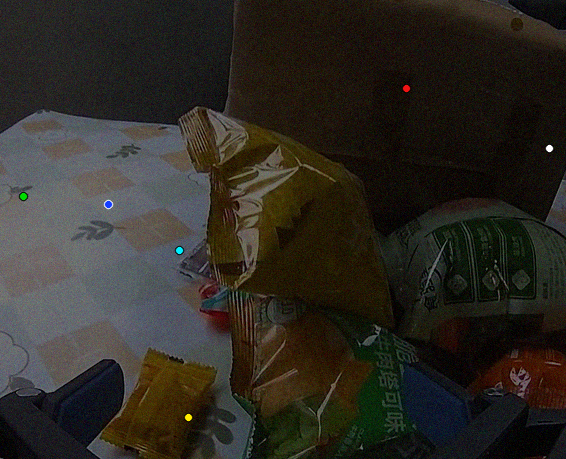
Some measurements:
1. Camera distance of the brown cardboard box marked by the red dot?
0.318 m
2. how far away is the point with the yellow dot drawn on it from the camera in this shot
0.229 m
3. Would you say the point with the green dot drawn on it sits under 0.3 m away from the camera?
no
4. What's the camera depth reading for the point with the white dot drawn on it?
0.334 m
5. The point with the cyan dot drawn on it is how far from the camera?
0.369 m
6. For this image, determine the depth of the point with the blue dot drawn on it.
0.415 m
